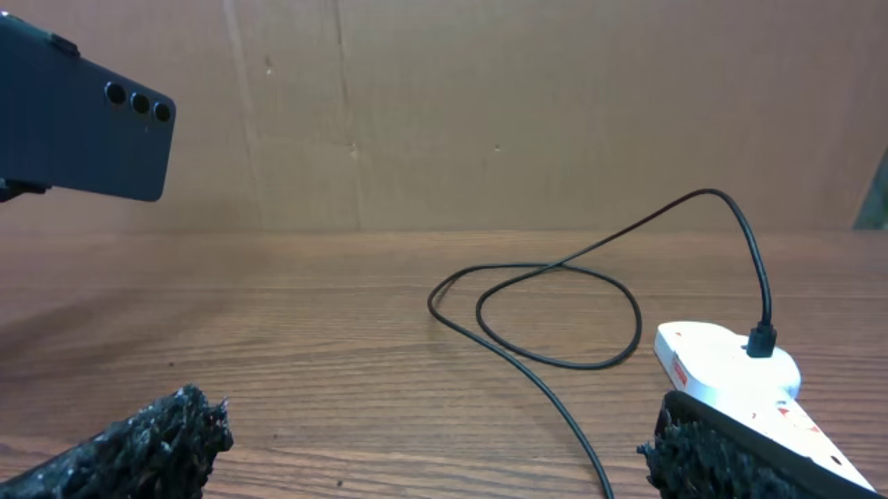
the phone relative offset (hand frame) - 20.8 cm left, 3.0 cm up, 19.6 cm forward
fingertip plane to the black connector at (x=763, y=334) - 17.4 cm
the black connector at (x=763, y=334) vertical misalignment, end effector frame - 10.3 cm down
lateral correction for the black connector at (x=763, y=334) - right
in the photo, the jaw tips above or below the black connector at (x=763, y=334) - below
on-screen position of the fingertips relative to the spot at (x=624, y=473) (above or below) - above
